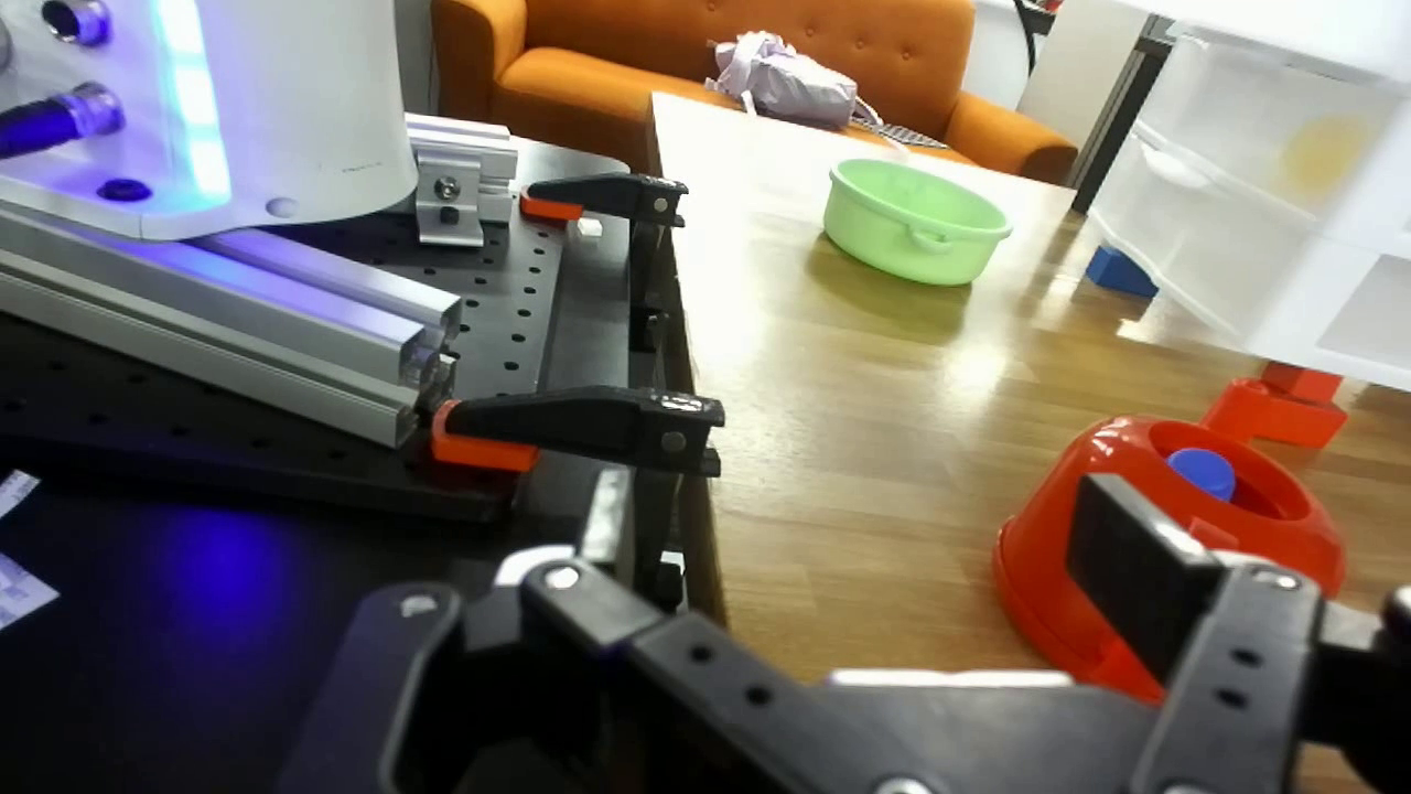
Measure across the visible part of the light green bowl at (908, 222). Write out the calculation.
Physical span ~ 13.3 cm
Edges: (831, 191), (990, 255)
Span in the image = sqrt((990 - 831)**2 + (255 - 191)**2) = 171 px
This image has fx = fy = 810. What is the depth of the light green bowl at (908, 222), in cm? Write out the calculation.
Distance = focal length * physical span / span in the image = 810 * 13.3 / 171 = 63.0 cm
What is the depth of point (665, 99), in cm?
94.1
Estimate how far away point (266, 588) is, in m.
0.25
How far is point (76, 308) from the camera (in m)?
0.29
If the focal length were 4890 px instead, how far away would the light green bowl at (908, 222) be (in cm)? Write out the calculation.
Distance = focal length * physical span / span in the image = 4890 * 13.3 / 171 = 380.3 cm
